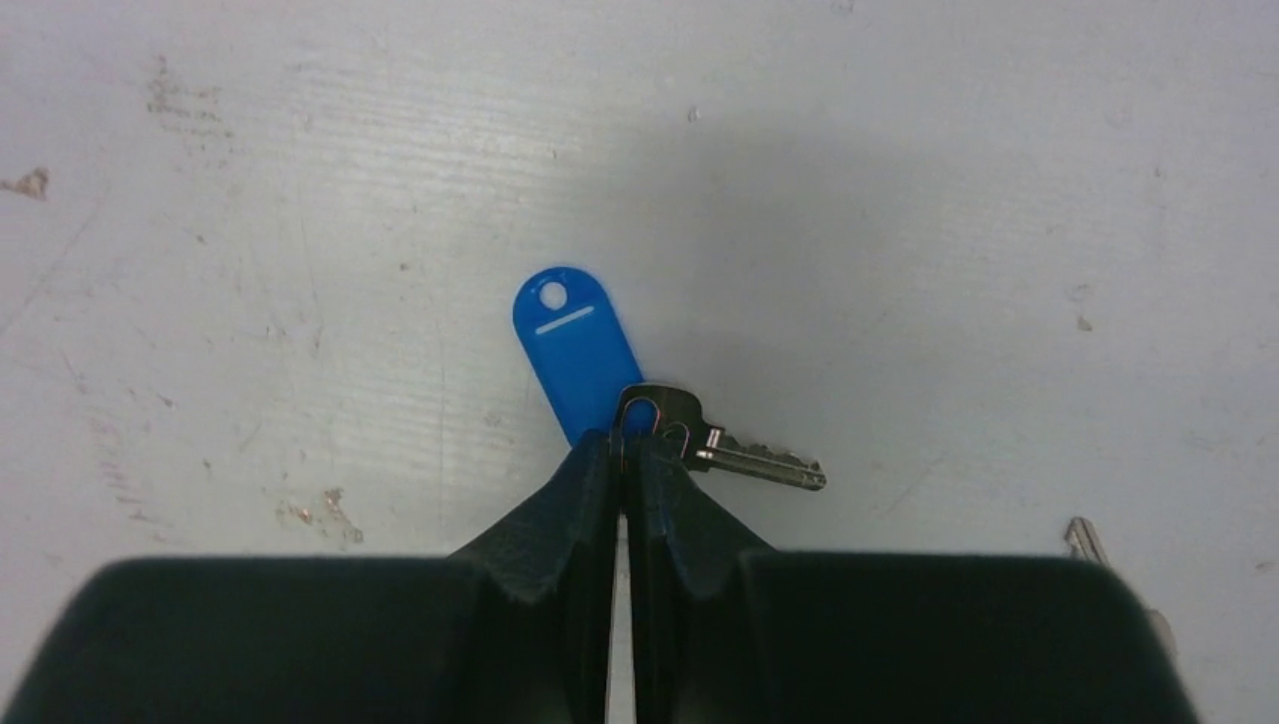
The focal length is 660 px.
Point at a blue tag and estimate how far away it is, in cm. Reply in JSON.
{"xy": [566, 320], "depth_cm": 14.7}
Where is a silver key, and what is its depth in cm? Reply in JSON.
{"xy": [712, 448], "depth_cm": 15.4}
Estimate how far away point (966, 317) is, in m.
0.151
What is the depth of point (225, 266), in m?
0.144
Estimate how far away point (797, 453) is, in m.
0.158
